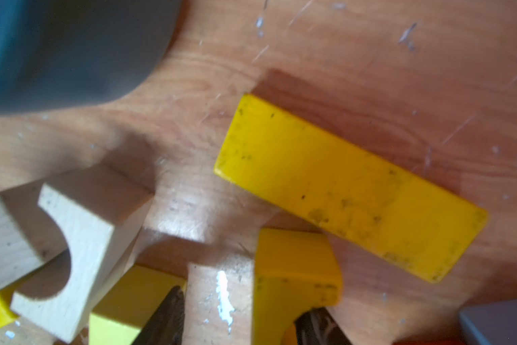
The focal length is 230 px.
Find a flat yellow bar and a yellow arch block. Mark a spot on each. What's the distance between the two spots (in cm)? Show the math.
Flat yellow bar: at (345, 188), depth ~ 7.8 cm
Yellow arch block: at (292, 268), depth ~ 7.6 cm
Offset in the image plane ~ 3.1 cm
Depth offset = 7.8 - 7.6 = 0.2 cm
Total distance = sqrt(offset in the image plane**2 + depth offset**2) = sqrt(3.1**2 + 0.2**2) = 3.1 cm
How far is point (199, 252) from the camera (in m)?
0.111
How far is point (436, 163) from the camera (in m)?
0.085
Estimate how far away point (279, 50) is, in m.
0.086
